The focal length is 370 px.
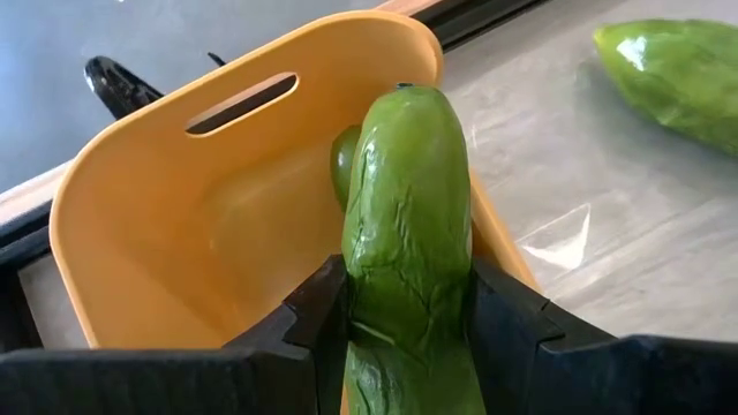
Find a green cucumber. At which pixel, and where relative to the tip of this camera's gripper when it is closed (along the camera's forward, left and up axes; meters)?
(406, 219), offset (-0.027, 0.002, 0.017)

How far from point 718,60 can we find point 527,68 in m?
0.077

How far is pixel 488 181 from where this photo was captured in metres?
0.192

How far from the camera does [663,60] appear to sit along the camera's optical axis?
0.166 m

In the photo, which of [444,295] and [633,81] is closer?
[444,295]

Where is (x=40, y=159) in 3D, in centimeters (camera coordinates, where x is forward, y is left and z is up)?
(21.8, 19.5, 3.0)

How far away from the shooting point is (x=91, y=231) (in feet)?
0.431

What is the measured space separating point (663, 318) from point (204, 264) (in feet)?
0.736

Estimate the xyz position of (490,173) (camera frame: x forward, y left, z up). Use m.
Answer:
(0.192, -0.061, 0.019)

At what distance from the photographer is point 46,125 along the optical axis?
222 millimetres

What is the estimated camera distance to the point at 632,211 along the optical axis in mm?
186

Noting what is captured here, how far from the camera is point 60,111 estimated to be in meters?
0.224

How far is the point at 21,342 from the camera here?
0.182 metres

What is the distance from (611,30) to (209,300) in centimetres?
23.6

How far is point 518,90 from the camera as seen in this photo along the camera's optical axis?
197 millimetres

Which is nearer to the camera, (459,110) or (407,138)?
(407,138)

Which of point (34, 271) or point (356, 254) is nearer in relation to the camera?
point (356, 254)

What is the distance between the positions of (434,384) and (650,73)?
175mm
